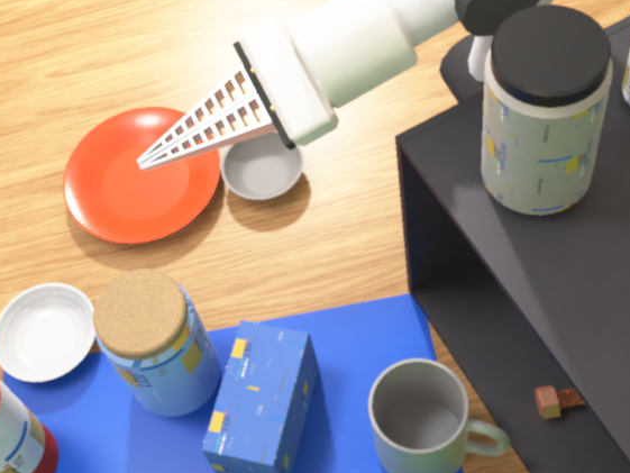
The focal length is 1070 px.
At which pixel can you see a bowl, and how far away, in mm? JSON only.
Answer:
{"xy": [44, 331], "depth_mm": 1054}

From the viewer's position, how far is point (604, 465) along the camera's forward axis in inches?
36.52

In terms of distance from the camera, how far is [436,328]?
1006mm

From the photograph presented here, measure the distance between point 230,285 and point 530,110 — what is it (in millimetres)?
478

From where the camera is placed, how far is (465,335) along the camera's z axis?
3.279ft

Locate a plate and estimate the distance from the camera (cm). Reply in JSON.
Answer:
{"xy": [129, 191], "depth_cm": 112.4}

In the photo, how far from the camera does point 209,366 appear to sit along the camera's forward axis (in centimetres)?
96.9

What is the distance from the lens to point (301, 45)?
0.765 metres

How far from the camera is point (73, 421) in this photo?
1008 mm

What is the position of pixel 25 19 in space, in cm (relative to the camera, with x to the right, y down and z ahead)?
(-34.9, -26.1, 126.7)

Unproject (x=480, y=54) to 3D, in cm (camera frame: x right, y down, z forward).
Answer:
(13.6, -15.0, 88.1)

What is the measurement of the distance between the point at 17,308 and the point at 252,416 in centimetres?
29.6

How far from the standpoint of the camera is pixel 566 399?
3.086ft

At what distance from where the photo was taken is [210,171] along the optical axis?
3.639 ft
